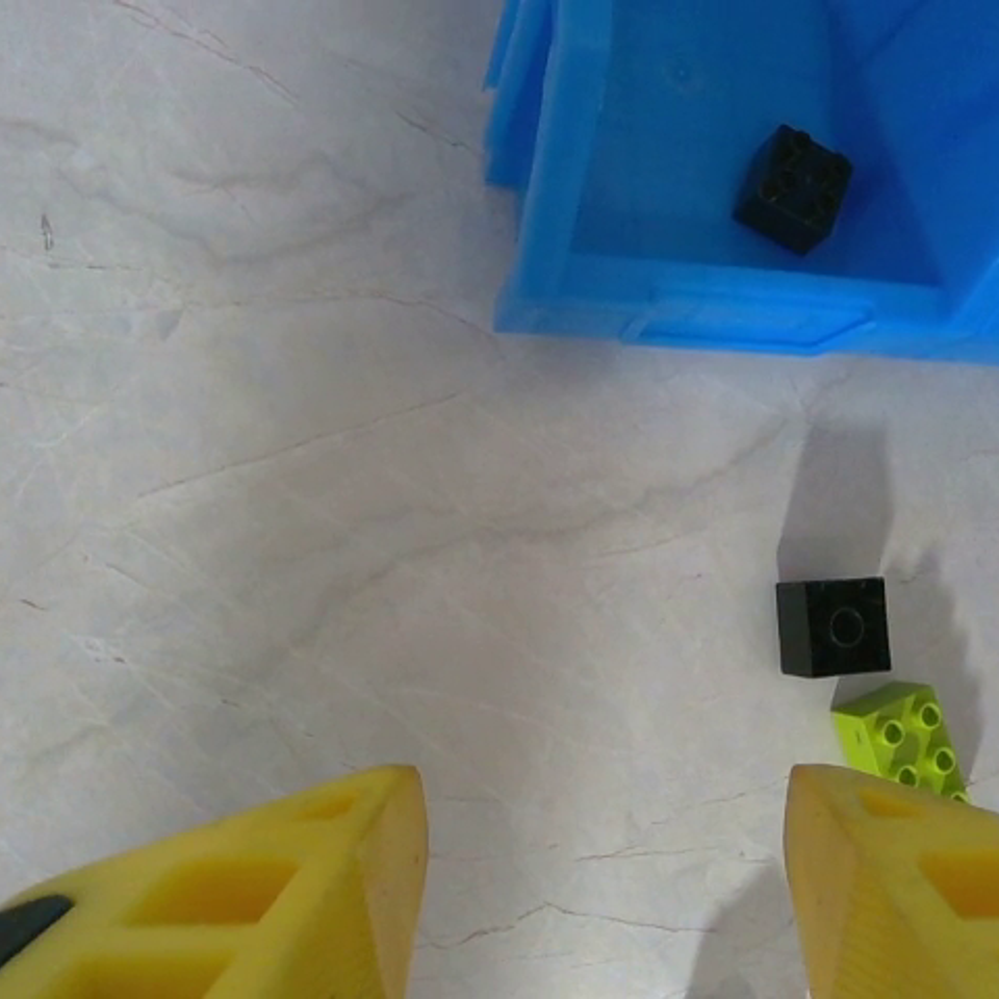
1. If each half of the frame held a separate inventory, which half's inventory, right or left, would contain the blue bin seen at (x=987, y=119)?
right
2. Should the camera swing right or left to bring the black cube brick seen at (x=798, y=182) toward the centre of the view?
right
3. If the black cube brick seen at (x=798, y=182) were pushed to the right in the image, would it end up nearer the photo's centre?
no
